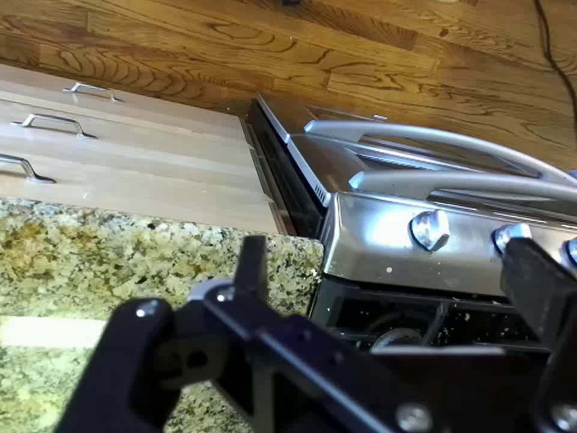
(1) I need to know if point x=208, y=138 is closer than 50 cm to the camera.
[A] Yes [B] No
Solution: B
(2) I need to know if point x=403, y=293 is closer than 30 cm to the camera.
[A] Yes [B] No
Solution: B
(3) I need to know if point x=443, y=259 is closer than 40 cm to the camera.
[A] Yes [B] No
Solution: B
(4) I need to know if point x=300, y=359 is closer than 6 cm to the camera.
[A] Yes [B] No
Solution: B
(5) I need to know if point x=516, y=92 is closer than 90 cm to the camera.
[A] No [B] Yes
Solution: A
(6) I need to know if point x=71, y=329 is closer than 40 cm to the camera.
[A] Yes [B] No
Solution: B
